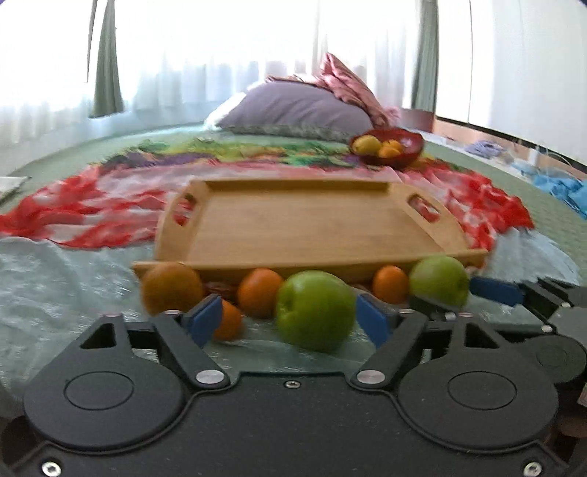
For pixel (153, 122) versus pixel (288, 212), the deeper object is pixel (153, 122).
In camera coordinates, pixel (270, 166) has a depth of 60.5 centimetres.
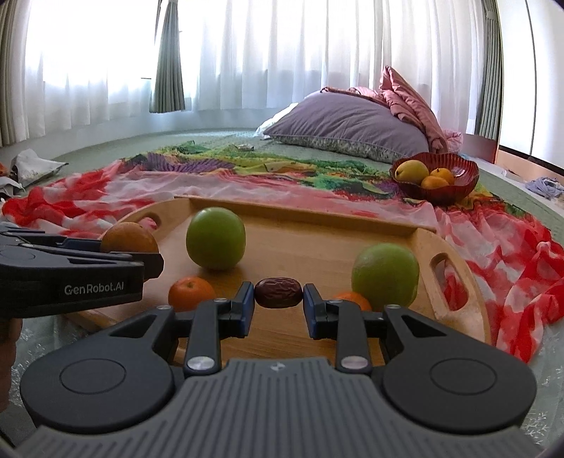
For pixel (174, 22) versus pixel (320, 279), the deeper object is pixel (174, 22).
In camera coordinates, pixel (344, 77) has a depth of 141.3 centimetres.
